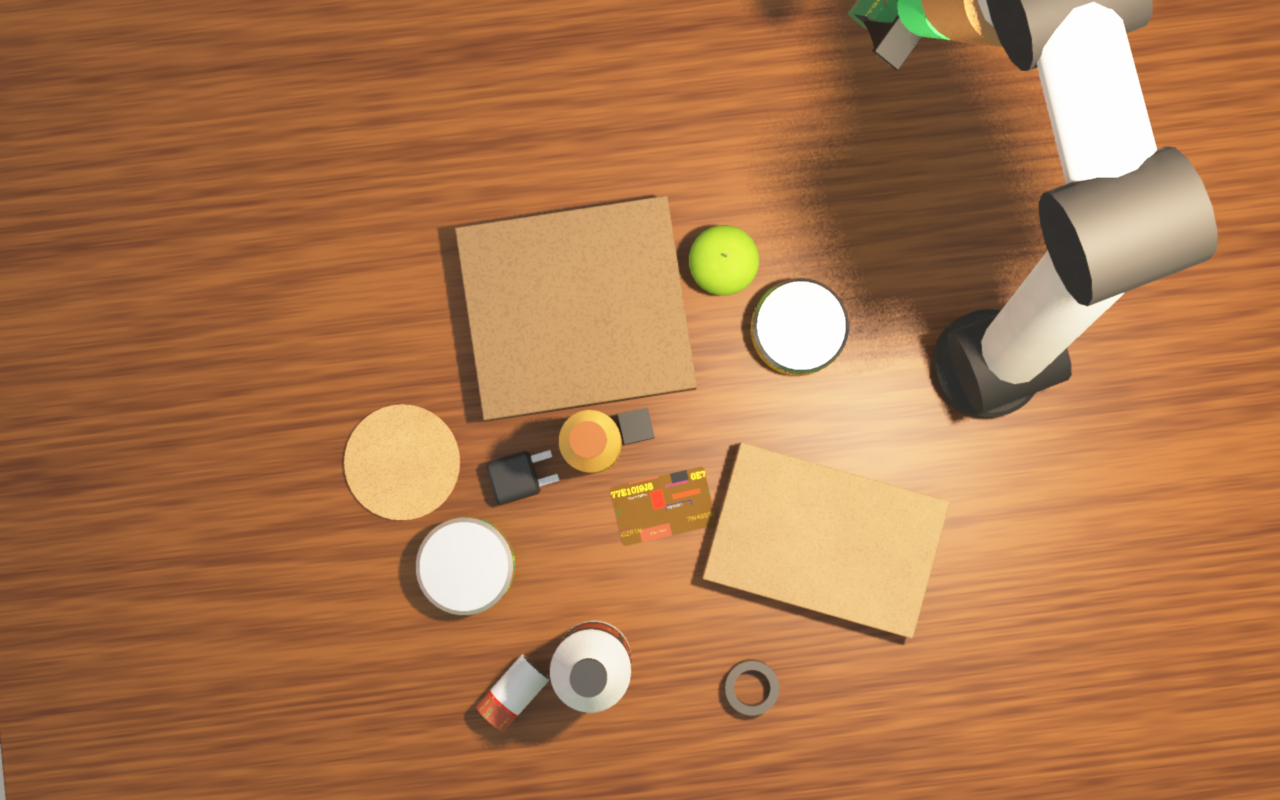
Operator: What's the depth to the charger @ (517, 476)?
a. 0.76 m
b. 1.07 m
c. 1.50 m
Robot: c.
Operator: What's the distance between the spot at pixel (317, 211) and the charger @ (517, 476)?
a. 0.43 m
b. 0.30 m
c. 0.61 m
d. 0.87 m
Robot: b.
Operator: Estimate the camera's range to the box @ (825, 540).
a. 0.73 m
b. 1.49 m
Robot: b.
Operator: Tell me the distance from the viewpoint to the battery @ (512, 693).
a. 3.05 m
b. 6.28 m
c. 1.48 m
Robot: c.
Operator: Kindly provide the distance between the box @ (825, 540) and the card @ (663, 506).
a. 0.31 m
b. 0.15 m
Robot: b.
